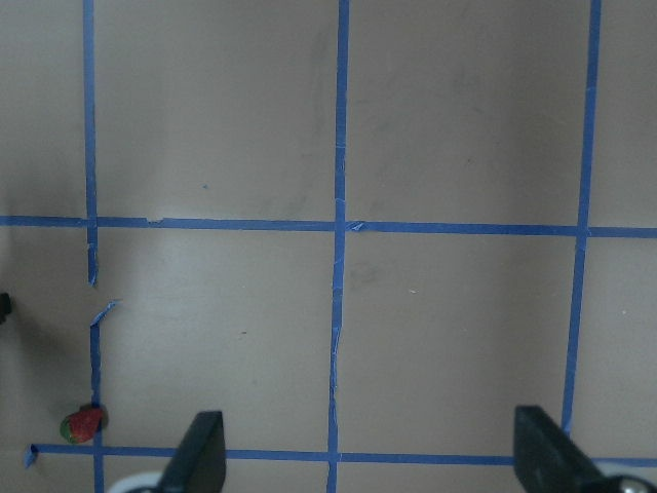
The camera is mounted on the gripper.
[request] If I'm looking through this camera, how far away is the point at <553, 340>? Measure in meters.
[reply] 0.476 m.
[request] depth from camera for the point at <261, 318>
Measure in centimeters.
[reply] Looks like 47.7 cm.
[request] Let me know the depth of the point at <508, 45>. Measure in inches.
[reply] About 17.4 in from the camera.
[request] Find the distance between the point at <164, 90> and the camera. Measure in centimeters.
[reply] It's about 45.1 cm away.
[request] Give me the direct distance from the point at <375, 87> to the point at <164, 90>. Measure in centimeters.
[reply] Around 19.9 cm.
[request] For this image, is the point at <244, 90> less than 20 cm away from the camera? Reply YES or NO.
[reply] NO
